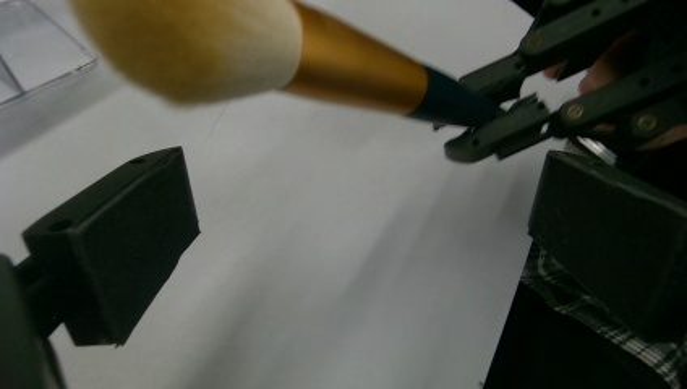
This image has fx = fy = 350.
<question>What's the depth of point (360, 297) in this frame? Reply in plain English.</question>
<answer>Seen from the camera, point (360, 297) lies at a depth of 19.6 cm.</answer>
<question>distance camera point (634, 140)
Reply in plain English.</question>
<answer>The estimated depth of point (634, 140) from the camera is 12.3 cm.</answer>
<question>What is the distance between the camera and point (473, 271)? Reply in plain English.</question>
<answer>The depth of point (473, 271) is 23.2 cm.</answer>
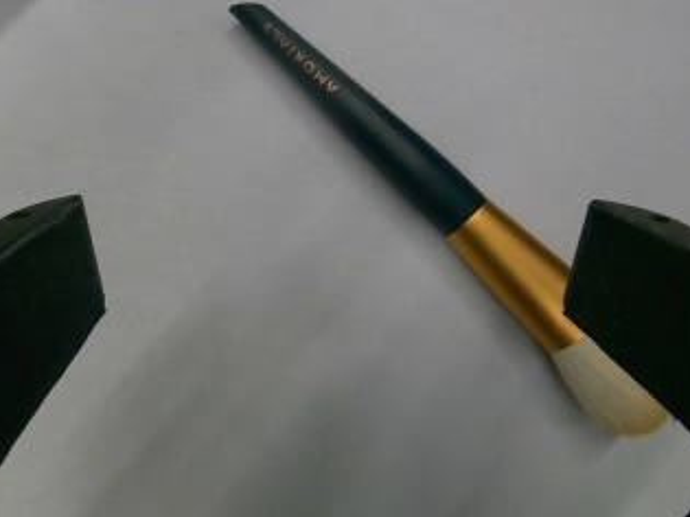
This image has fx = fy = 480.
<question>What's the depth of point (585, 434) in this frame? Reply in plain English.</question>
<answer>Seen from the camera, point (585, 434) lies at a depth of 15.4 cm.</answer>
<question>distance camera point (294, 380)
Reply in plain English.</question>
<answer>The estimated depth of point (294, 380) from the camera is 14.6 cm.</answer>
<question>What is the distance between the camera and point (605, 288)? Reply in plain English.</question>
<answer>The depth of point (605, 288) is 8.4 cm.</answer>
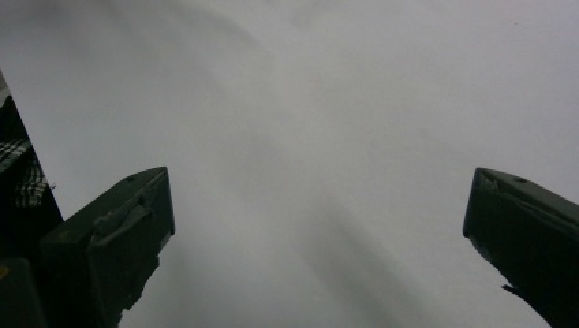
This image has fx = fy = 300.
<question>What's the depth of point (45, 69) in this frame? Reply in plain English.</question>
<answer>Seen from the camera, point (45, 69) lies at a depth of 21.4 cm.</answer>
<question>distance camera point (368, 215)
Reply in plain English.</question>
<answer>The estimated depth of point (368, 215) from the camera is 15.7 cm.</answer>
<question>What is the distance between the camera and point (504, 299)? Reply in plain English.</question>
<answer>The depth of point (504, 299) is 13.7 cm.</answer>
